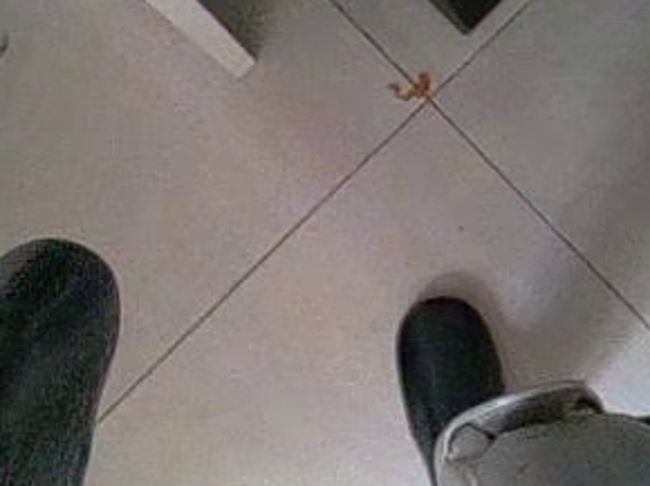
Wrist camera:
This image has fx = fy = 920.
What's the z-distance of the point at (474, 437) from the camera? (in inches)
9.6 inches
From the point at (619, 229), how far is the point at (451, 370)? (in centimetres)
15.2 centimetres
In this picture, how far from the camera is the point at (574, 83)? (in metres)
0.624 metres
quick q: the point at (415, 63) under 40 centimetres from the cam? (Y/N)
N
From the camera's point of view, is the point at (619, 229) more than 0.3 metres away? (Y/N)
Y
